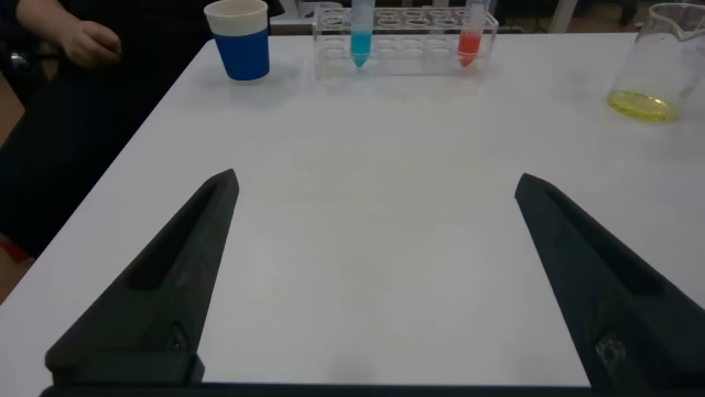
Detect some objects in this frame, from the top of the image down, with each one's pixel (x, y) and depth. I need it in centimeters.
blue and white cup: [239, 28], 42.6 cm
blue liquid test tube: [356, 33], 46.2 cm
clear plastic tube rack: [404, 41], 57.5 cm
glass beaker: [665, 63], 37.1 cm

